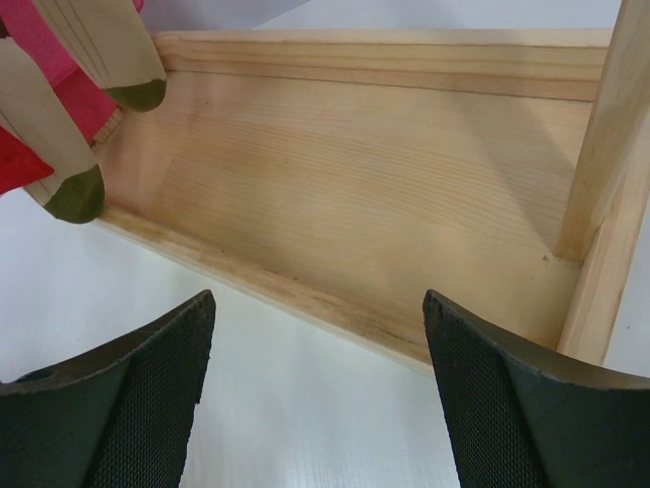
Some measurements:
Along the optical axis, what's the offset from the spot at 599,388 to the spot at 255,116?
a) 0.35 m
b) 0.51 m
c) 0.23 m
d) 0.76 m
a
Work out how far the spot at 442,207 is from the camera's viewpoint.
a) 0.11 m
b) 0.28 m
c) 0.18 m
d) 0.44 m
b
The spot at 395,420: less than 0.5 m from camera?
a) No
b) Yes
b
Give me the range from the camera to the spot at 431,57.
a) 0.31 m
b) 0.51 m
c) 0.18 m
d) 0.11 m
a
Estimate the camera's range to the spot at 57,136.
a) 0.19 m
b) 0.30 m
b
